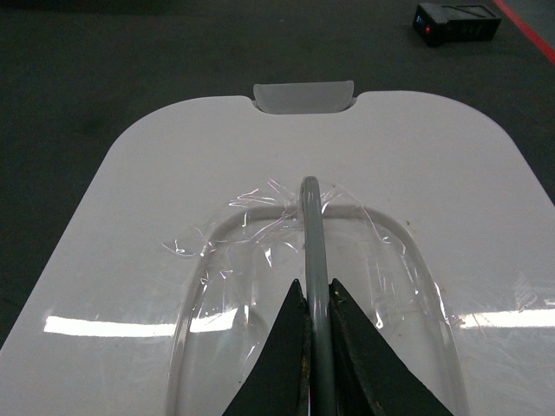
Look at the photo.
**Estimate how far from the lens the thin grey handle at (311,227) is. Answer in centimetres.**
12.1 centimetres

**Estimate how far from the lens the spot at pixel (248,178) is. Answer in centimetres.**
17.7 centimetres

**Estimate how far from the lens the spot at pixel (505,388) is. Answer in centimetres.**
11.7 centimetres

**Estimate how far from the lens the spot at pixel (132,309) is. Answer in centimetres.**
13.3 centimetres

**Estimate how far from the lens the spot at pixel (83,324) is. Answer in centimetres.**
12.9 centimetres

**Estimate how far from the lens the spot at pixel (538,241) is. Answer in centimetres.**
14.7 centimetres

